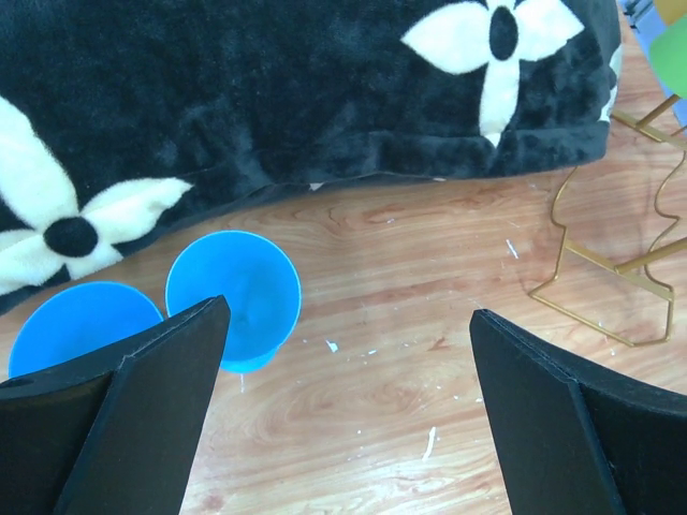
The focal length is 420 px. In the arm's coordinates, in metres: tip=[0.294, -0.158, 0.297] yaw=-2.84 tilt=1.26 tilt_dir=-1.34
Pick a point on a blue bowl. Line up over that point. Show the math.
Blue bowl: at (91, 315)
Where the gripper would land: (290, 385)
Offset right in the picture ≈ -0.138 m
Offset up in the picture ≈ 0.024 m
Picture right, in the arm's axes = (cos(yaw), sin(yaw)) = (cos(-2.84), sin(-2.84)) = (-0.955, -0.297)
Picture up, in the arm's axes = (-sin(yaw), cos(yaw)) = (0.297, -0.955)
Move = offset right · picture right + offset up · picture up = -0.138 · (-0.955, -0.297) + 0.024 · (0.297, -0.955) = (0.139, 0.018) m
Goal = tip + move = (0.294, -0.158) + (0.139, 0.018) = (0.433, -0.140) m
Length of the move = √(0.139² + 0.018²) = 0.140 m
Already lined up (within 0.02 m)? 0.140 ≥ 0.02, so no
